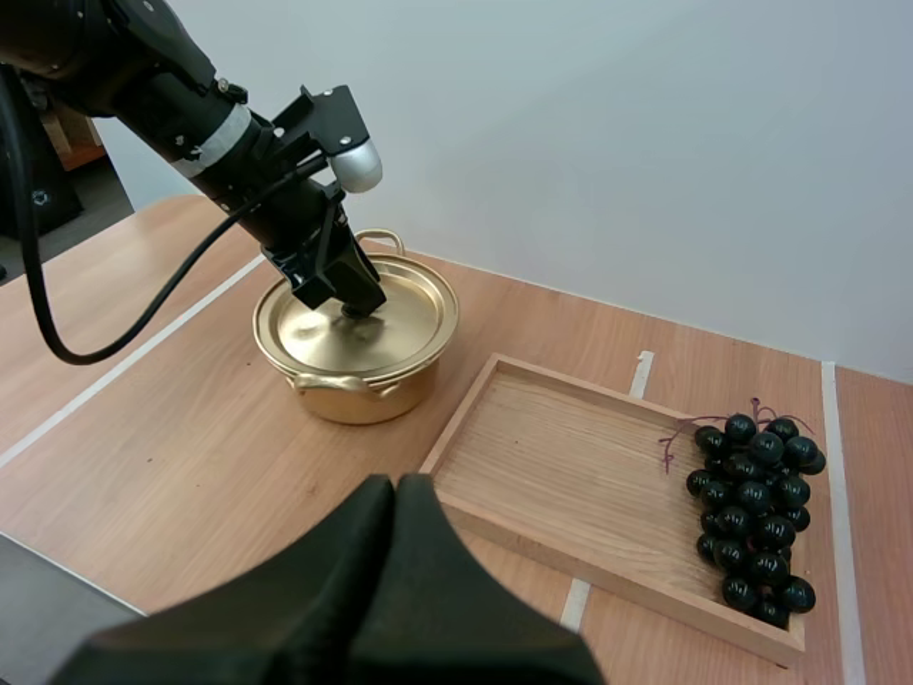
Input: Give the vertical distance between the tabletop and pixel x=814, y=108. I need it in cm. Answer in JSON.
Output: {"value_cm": 22.4}
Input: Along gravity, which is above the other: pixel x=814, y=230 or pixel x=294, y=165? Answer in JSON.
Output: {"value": "pixel x=294, y=165"}
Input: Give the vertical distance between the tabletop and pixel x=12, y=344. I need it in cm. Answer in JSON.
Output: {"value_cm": 0.0}
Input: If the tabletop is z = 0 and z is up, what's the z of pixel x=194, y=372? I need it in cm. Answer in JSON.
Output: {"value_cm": 0.0}
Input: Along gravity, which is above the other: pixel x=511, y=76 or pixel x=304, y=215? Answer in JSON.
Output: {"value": "pixel x=511, y=76"}
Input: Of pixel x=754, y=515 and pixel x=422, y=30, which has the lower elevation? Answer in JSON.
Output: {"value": "pixel x=754, y=515"}
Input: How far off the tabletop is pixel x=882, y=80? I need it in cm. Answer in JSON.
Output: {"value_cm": 24.9}
